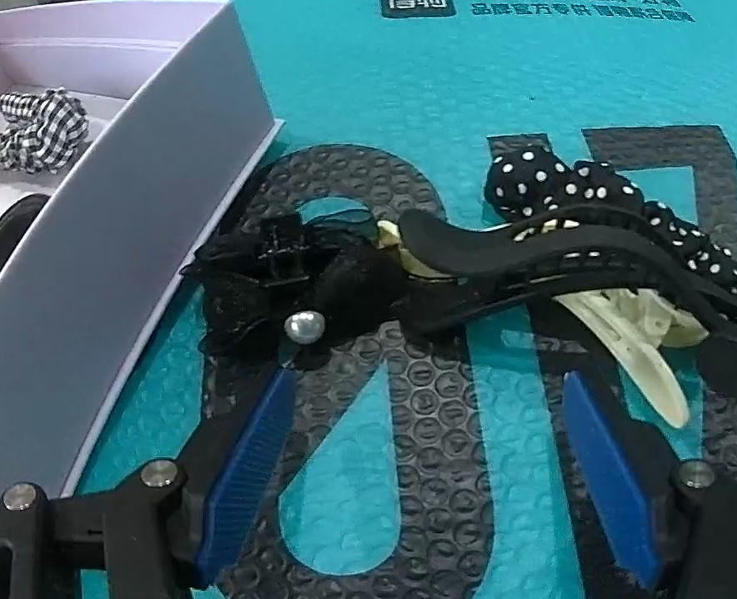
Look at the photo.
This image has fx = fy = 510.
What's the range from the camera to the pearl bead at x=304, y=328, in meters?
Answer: 0.144
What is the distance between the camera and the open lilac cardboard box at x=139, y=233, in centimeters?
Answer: 13.9
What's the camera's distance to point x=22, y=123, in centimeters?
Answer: 20.0
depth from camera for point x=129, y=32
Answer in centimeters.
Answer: 17.1
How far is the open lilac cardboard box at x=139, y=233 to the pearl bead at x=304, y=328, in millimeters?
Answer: 56
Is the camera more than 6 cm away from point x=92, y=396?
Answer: yes
